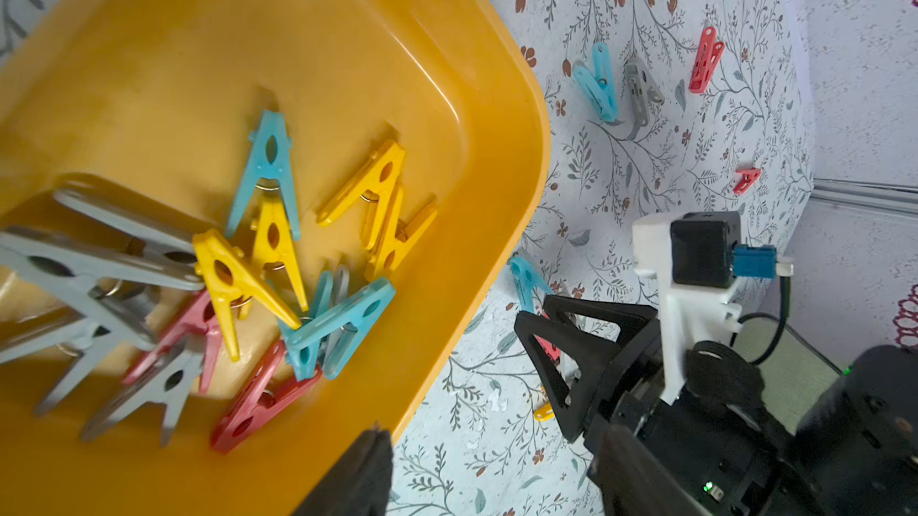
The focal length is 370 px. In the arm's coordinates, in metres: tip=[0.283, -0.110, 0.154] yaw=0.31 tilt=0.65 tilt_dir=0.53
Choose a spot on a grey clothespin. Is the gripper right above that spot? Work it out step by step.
Grey clothespin: at (163, 386)
Going straight down, the gripper lands at: (347, 265)
Gap right in the picture: about -0.081 m
Gap up in the picture: about -0.028 m
Picture right, in the arm's axes = (cos(yaw), sin(yaw)) = (cos(0.31), sin(0.31)) = (0.952, 0.305)
Picture up, in the arm's axes = (-sin(yaw), cos(yaw)) = (-0.305, 0.952)
Move = gap right * picture right + gap up * picture up = -0.081 * (0.952, 0.305) + (-0.028) * (-0.305, 0.952) = (-0.069, -0.051) m
Target = tip + move = (0.283, -0.110) + (-0.069, -0.051) = (0.214, -0.161) m
Length of the move = sqrt((-0.069)^2 + (-0.051)^2) = 0.086 m
Lined up (within 0.02 m)? 0.086 >= 0.02, so no
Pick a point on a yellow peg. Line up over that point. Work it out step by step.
Yellow peg: at (399, 236)
Going straight down, the gripper lands at: (347, 265)
Gap right in the picture: about 0.031 m
Gap up in the picture: about 0.009 m
Picture right, in the arm's axes = (cos(yaw), sin(yaw)) = (cos(0.31), sin(0.31)) = (0.952, 0.305)
Picture up, in the arm's axes = (-sin(yaw), cos(yaw)) = (-0.305, 0.952)
Move = gap right * picture right + gap up * picture up = 0.031 * (0.952, 0.305) + 0.009 * (-0.305, 0.952) = (0.027, 0.018) m
Target = tip + move = (0.283, -0.110) + (0.027, 0.018) = (0.310, -0.092) m
Length of the move = sqrt(0.027^2 + 0.018^2) = 0.032 m
Lined up to begin with (within 0.02 m)? 0.032 >= 0.02, so no
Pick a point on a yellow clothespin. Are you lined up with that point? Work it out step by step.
Yellow clothespin: at (229, 280)
Going straight down, the gripper lands at: (347, 265)
Gap right in the picture: about -0.051 m
Gap up in the picture: about 0.011 m (as if seen from straight overhead; perspective puts the point's pixel below the landing spot)
Picture right, in the arm's axes = (cos(yaw), sin(yaw)) = (cos(0.31), sin(0.31)) = (0.952, 0.305)
Picture up, in the arm's axes = (-sin(yaw), cos(yaw)) = (-0.305, 0.952)
Move = gap right * picture right + gap up * picture up = -0.051 * (0.952, 0.305) + 0.011 * (-0.305, 0.952) = (-0.052, -0.005) m
Target = tip + move = (0.283, -0.110) + (-0.052, -0.005) = (0.231, -0.115) m
Length of the move = sqrt((-0.052)^2 + (-0.005)^2) = 0.052 m
Lined up (within 0.02 m)? 0.052 >= 0.02, so no
